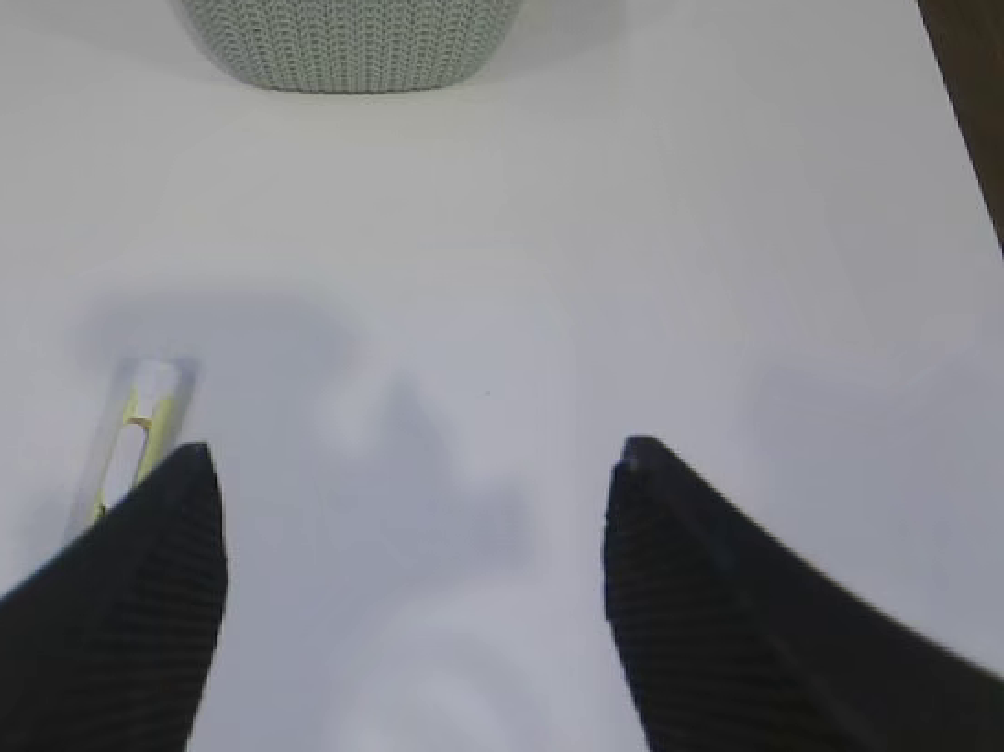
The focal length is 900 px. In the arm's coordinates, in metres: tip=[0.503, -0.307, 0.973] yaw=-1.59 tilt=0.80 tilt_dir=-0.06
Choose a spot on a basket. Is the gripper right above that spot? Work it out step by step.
Basket: pixel (296, 35)
Spot straight below the gripper: (382, 562)
Offset right in the picture: about -0.033 m
Offset up in the picture: about 0.188 m
Picture right, in the arm's axes = (cos(yaw), sin(yaw)) = (cos(-1.59), sin(-1.59)) = (-0.019, -1.000)
Picture up, in the arm's axes = (-sin(yaw), cos(yaw)) = (1.000, -0.019)
Move = offset right * picture right + offset up * picture up = -0.033 * (-0.019, -1.000) + 0.188 * (1.000, -0.019) = (0.189, 0.029) m
Goal = tip + move = (0.503, -0.307) + (0.189, 0.029) = (0.692, -0.278) m
Distance to move = sqrt(0.189^2 + 0.029^2) = 0.191 m
Lined up (within 0.02 m)? 0.191 >= 0.02, so no
